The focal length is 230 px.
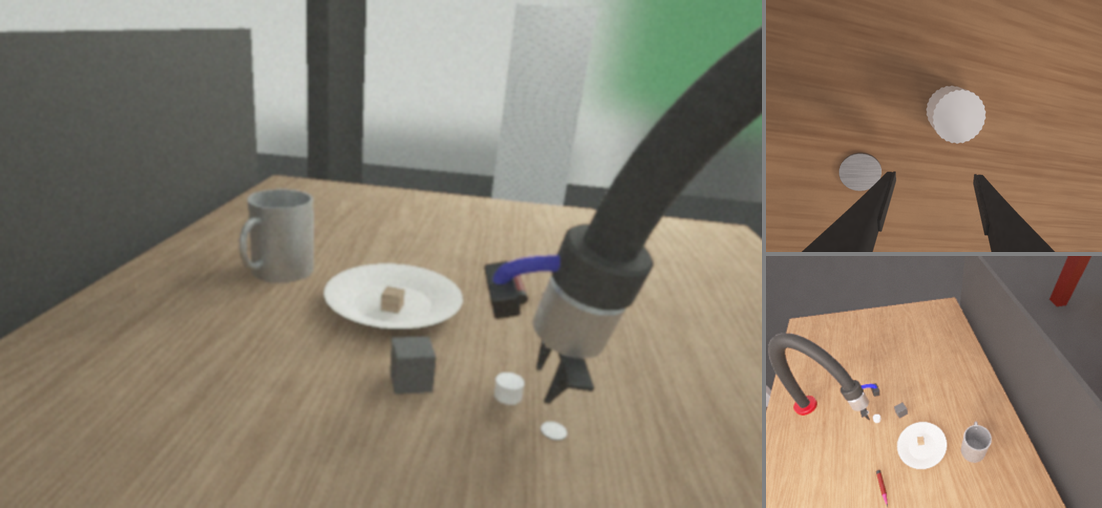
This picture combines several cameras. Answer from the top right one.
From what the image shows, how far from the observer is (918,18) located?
0.12m

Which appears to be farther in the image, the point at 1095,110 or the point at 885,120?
the point at 1095,110

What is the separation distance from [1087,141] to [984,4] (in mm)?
114

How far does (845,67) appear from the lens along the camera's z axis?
11.7cm

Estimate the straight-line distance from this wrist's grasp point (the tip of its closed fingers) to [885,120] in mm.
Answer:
42

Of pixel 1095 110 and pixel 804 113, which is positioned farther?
pixel 1095 110

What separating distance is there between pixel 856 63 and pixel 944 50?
0.05 meters

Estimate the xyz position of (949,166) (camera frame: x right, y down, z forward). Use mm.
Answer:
(10, 25, 144)

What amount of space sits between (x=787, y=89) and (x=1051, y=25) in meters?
0.15

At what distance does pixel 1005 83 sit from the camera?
13.7 cm

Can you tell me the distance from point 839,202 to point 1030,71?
13.6 cm

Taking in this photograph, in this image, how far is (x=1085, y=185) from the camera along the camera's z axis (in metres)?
0.17

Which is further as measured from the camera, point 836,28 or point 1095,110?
point 1095,110

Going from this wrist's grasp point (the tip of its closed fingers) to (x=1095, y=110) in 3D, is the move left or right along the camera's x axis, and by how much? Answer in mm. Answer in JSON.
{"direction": "right", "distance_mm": 107}

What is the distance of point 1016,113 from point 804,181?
129 mm

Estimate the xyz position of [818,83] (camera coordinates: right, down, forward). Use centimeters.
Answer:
(-5.8, -2.1, 11.7)

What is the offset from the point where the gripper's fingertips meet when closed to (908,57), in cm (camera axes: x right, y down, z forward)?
(-1.3, -6.1, 0.7)

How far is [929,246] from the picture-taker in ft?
0.52

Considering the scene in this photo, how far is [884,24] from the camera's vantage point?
0.380 ft

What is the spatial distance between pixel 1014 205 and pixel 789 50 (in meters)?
0.16

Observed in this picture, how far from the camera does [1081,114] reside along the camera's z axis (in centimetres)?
15.3

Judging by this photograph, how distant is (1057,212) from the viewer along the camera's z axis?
17.2cm

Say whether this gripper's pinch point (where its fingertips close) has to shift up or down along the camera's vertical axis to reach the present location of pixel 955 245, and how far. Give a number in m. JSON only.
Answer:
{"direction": "down", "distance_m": 0.057}

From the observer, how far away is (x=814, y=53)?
0.11 m

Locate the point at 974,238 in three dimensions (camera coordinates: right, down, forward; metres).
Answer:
(0.028, 0.078, 0.163)
